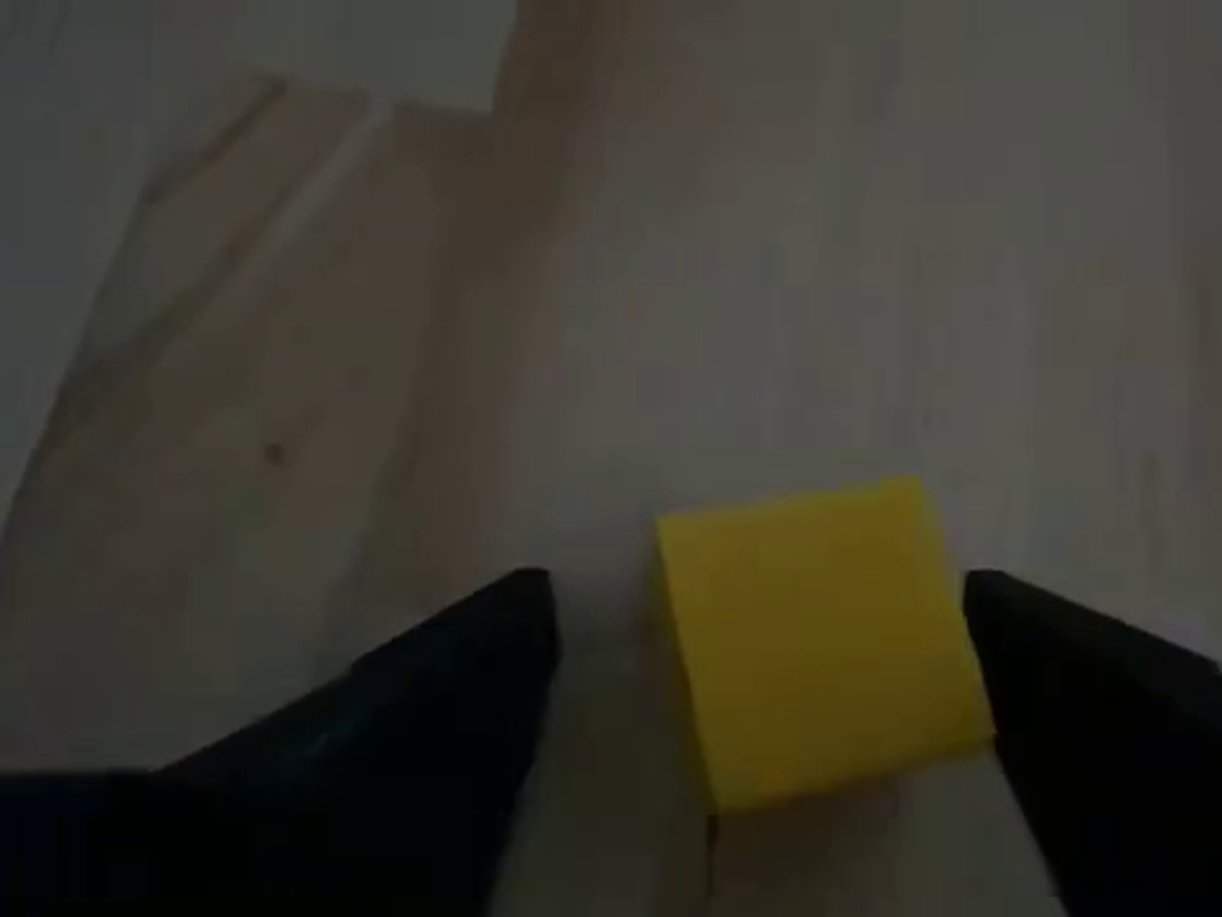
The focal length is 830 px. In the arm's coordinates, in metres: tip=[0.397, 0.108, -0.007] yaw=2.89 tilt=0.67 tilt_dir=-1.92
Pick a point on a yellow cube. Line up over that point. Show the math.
Yellow cube: at (818, 635)
Spot straight below the gripper: (765, 602)
Gap right in the image ≈ 0.001 m
Gap up in the image ≈ -0.006 m
Image right, in the arm's axes = (cos(yaw), sin(yaw)) = (cos(2.89), sin(2.89)) = (-0.969, 0.249)
Image up, in the arm's axes = (-sin(yaw), cos(yaw)) = (-0.249, -0.969)
Move = gap right · image right + gap up · image up = 0.001 · (-0.969, 0.249) + (-0.006) · (-0.249, -0.969) = (0.001, 0.006) m
Target = tip + move = (0.397, 0.108) + (0.001, 0.006) = (0.398, 0.114) m
Length of the move = √(0.001² + 0.006²) = 0.006 m
Lined up already (within 0.02 m)? 0.006 < 0.02, so yes
